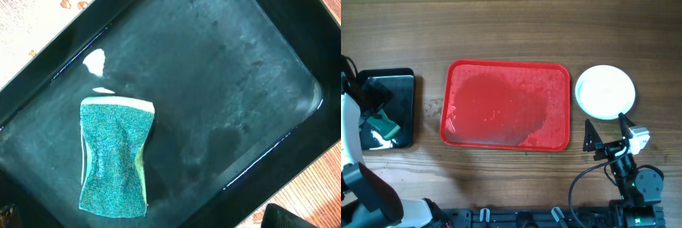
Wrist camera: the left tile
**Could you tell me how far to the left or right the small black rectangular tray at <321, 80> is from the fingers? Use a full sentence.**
To be in line with the small black rectangular tray at <321, 80>, the fingertips should slide 6.0 inches right.

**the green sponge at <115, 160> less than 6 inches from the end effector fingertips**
yes

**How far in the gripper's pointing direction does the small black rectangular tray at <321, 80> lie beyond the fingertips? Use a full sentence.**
The remaining forward travel before the fingers are even with the small black rectangular tray at <321, 80> is 5.2 inches.

